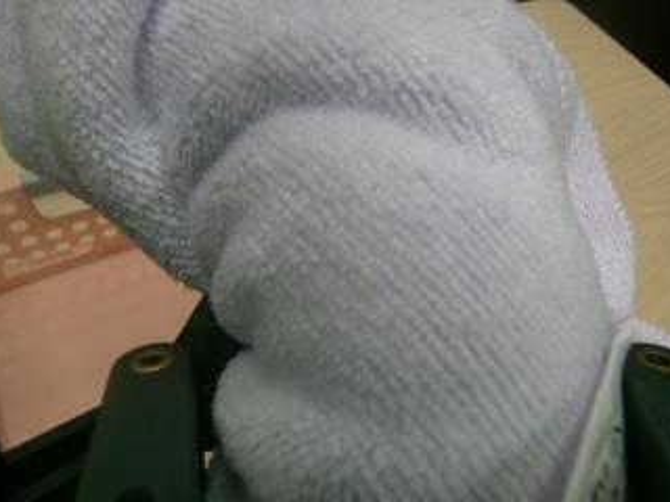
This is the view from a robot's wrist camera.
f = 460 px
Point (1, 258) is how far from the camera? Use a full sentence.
In camera coordinates, point (1, 258) has a depth of 0.286 meters.

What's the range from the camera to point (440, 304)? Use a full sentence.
The camera is separated from point (440, 304) by 0.057 meters.

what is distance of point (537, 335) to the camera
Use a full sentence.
Along the camera's viewing axis, point (537, 335) is 0.060 meters out.

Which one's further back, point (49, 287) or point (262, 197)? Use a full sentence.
When point (49, 287) and point (262, 197) are compared by camera distance, the farther is point (49, 287).

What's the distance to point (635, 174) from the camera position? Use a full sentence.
The scene depth at point (635, 174) is 0.495 meters.

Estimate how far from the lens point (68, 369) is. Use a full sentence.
Point (68, 369) sits 0.284 meters from the camera.

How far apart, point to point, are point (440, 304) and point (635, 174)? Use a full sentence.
Measured in 3D, the distance from point (440, 304) to point (635, 174) is 0.548 meters.

